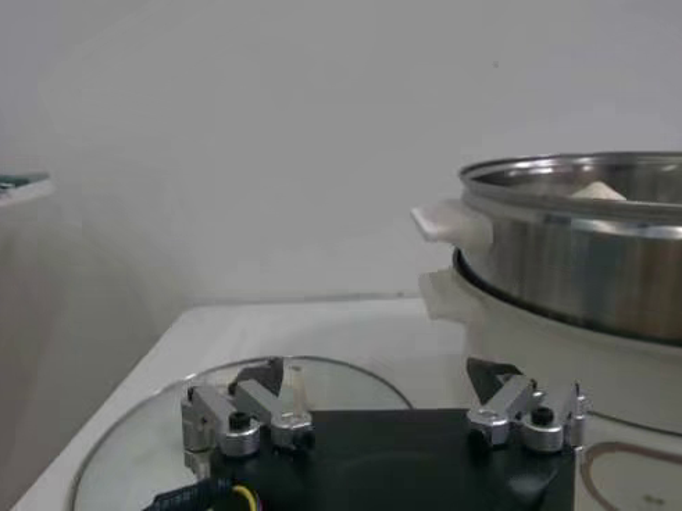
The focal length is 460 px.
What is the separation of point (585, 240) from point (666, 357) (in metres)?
0.072

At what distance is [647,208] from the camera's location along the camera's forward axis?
217 mm

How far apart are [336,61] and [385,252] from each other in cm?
27.3

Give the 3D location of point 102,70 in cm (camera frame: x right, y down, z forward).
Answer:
(-32.6, -25.3, 63.0)

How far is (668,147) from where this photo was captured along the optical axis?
2.038ft

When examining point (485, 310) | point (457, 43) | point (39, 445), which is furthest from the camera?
point (39, 445)

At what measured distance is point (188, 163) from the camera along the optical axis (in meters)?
0.660

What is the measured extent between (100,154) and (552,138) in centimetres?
64.0

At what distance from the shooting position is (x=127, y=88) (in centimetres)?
63.5

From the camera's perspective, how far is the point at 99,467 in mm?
380

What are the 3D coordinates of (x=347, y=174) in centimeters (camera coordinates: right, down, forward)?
(1.0, -11.6, 65.3)

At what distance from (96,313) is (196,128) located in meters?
0.340

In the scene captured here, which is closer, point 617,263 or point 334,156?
point 617,263

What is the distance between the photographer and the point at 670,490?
0.244 meters

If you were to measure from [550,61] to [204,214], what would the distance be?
0.524 metres

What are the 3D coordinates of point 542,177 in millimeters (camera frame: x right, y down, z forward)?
(195, -76, 434)

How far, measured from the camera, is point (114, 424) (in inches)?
17.02

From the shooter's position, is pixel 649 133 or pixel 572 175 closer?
pixel 572 175

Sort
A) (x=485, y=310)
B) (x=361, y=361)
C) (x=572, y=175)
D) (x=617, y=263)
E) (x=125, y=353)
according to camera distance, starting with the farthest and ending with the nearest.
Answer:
(x=125, y=353)
(x=361, y=361)
(x=572, y=175)
(x=485, y=310)
(x=617, y=263)

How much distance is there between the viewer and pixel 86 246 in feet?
2.306

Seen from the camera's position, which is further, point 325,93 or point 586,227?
point 325,93

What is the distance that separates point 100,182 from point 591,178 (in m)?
0.642

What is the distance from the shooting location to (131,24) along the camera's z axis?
61.2cm
